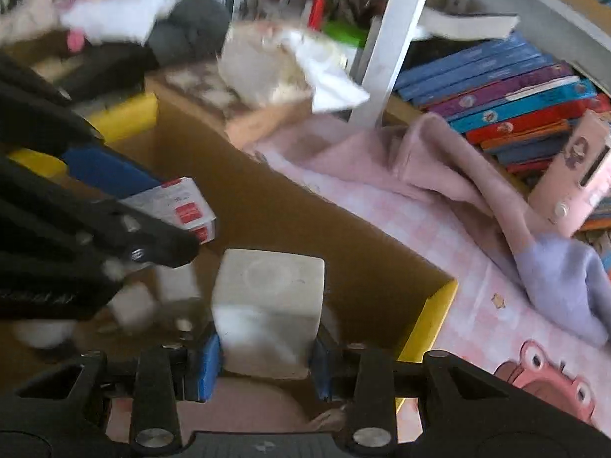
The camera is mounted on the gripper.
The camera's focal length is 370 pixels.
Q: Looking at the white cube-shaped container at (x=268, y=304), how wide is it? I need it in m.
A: 0.035 m.
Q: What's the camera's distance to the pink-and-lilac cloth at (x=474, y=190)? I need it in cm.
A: 36.7 cm.
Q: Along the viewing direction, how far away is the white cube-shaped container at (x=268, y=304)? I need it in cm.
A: 11.7 cm.
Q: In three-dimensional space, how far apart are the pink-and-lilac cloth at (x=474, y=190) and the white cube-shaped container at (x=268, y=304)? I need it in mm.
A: 353 mm.
